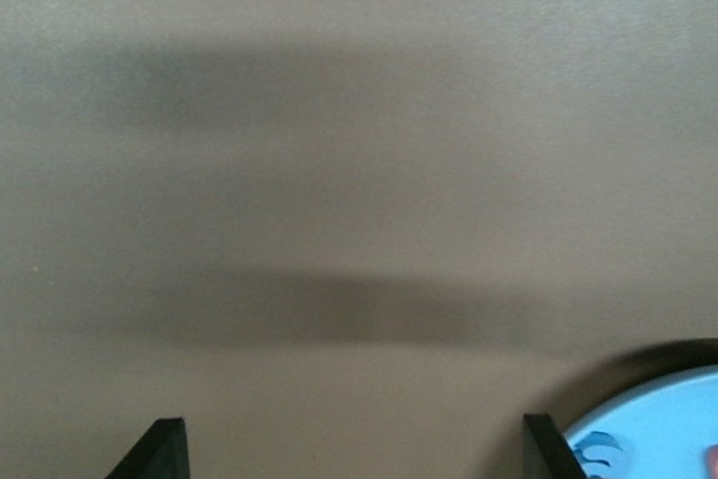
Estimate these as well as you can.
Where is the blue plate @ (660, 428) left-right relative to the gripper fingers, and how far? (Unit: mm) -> right 124
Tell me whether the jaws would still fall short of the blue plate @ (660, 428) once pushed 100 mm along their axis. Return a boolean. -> false
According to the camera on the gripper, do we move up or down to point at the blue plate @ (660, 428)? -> down
